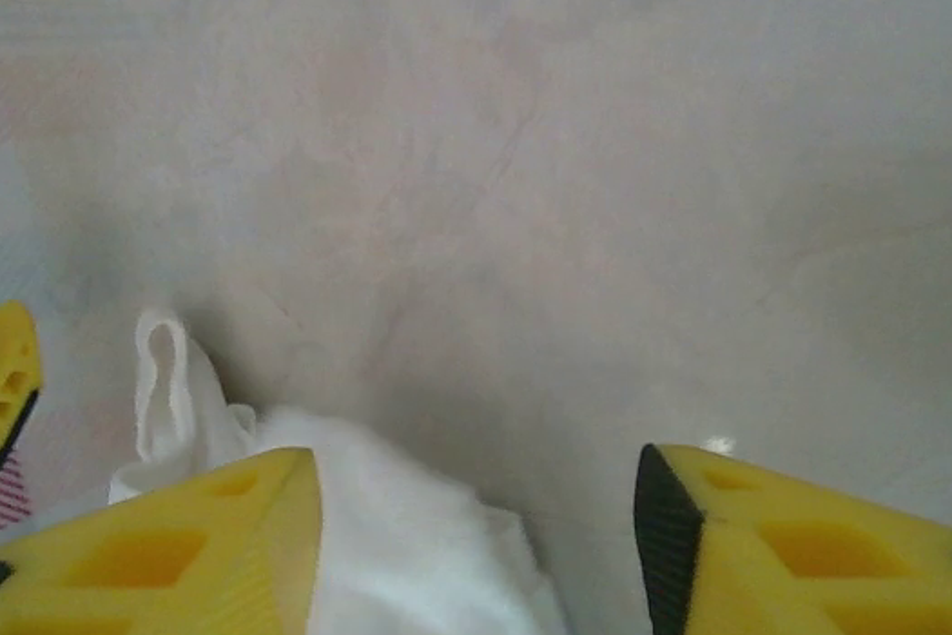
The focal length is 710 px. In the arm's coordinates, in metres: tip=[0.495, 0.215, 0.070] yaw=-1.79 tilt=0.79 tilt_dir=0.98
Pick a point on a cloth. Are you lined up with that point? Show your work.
Cloth: at (425, 566)
Where the gripper would land if lowered straight down: (672, 365)
Gap right in the image ≈ -0.060 m
Gap up in the image ≈ -0.070 m
Image right, in the arm's axes = (cos(yaw), sin(yaw)) = (cos(-1.79), sin(-1.79)) = (-0.217, -0.976)
Image up, in the arm's axes = (-sin(yaw), cos(yaw)) = (0.976, -0.217)
Move = gap right × image right + gap up × image up = -0.060 × (-0.217, -0.976) + (-0.070) × (0.976, -0.217) = (-0.055, 0.074) m
Goal = tip + move = (0.495, 0.215) + (-0.055, 0.074) = (0.440, 0.289) m
Length of the move = √((-0.055)² + 0.074²) = 0.092 m
Lined up (within 0.02 m)? 0.092 ≥ 0.02, so no
